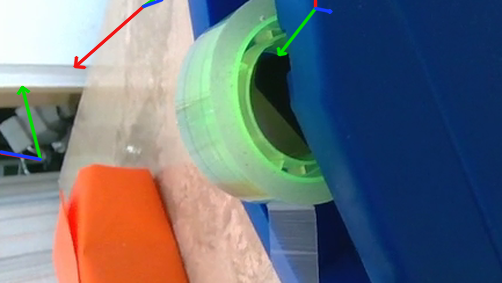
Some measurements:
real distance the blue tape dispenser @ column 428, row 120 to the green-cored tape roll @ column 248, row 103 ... 4 cm
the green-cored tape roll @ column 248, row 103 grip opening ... 2 cm
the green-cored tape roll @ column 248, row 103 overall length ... 4 cm
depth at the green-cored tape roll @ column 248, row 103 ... 9 cm
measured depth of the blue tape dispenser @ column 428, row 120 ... 9 cm
